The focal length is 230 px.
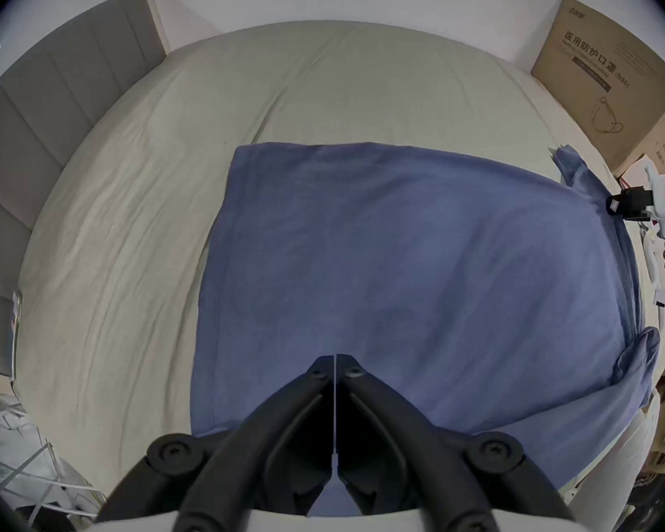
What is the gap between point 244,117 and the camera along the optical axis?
0.241 meters

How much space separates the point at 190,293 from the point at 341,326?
4.77 inches

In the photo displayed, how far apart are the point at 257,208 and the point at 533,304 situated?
0.867 ft

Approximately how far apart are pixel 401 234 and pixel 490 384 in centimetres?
14.3

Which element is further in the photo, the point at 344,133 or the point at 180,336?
the point at 344,133

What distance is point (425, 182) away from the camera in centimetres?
20.4

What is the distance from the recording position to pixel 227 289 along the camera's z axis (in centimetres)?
16.5

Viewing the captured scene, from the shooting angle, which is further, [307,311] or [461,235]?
[461,235]

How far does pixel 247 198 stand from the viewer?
19.4cm

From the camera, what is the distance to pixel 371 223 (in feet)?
0.611

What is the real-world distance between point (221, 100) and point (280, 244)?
0.276 metres

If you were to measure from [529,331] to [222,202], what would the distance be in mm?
299

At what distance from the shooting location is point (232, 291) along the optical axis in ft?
0.539

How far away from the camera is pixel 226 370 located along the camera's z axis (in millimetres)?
144

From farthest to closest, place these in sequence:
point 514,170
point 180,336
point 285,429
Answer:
point 514,170 → point 180,336 → point 285,429

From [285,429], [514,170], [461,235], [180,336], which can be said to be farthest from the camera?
[514,170]

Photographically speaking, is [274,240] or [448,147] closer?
[274,240]

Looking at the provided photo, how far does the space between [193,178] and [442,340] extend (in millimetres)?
274

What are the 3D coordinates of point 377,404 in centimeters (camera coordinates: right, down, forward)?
(1.5, 4.6, 6.8)

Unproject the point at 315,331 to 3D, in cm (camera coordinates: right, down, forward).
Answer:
(-1.2, 4.5, 15.5)

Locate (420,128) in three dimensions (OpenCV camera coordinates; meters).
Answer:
(0.106, -0.166, 0.236)

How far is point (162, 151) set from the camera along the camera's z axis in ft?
0.738

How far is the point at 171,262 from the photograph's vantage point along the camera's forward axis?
0.563ft
